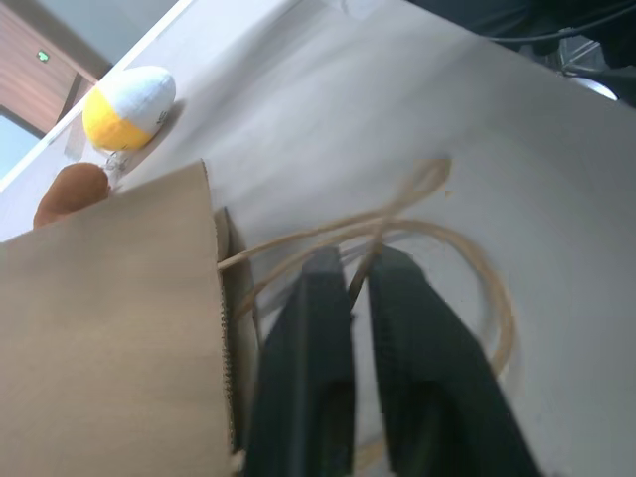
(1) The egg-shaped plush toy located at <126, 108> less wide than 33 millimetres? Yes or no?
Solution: No
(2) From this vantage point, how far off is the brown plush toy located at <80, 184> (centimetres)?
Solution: 32.3 centimetres, roughly.
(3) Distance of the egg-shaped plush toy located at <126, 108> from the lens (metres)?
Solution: It's roughly 0.332 metres from the lens.
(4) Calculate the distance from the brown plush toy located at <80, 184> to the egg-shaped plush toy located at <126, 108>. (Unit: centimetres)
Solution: Around 7.4 centimetres, point to point.
